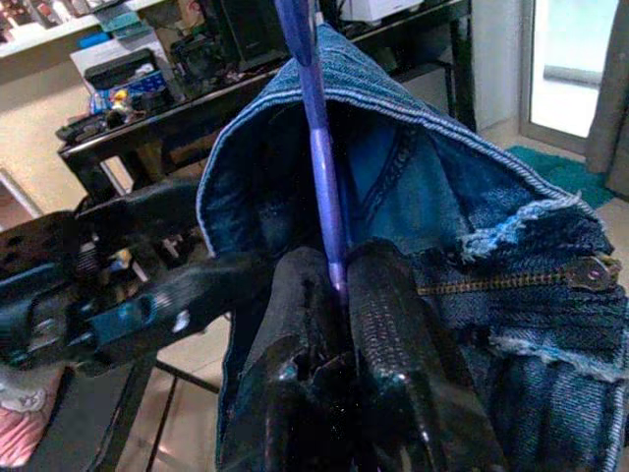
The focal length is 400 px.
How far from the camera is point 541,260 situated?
113 mm

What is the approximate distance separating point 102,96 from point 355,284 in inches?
48.56

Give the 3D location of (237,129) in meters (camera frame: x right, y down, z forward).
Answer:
(-0.027, -0.035, 0.132)

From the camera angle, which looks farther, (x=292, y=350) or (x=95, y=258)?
(x=95, y=258)

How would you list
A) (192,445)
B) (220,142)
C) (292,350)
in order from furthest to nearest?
(192,445) → (220,142) → (292,350)

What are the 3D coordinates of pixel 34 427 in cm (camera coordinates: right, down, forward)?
(-51.6, 35.5, 72.4)

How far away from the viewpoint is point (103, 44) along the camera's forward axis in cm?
120.7

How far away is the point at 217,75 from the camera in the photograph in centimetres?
104.4

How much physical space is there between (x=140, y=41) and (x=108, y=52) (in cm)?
11.5

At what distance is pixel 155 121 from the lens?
0.957 metres

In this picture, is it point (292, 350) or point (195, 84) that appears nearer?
point (292, 350)

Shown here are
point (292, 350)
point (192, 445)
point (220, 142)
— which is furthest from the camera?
point (192, 445)

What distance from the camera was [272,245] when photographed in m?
0.166

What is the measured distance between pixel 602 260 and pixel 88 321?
6.60 inches

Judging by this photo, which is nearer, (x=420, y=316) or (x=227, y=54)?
(x=420, y=316)

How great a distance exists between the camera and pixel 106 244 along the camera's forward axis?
0.662 ft

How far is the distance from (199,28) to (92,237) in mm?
1161

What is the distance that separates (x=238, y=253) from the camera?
0.156m

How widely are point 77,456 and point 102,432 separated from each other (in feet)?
0.158

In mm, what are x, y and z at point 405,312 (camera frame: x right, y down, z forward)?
(14, 13, 64)

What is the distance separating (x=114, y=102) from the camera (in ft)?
3.440

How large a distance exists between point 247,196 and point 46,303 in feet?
0.278

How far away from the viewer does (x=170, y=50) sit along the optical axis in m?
1.121
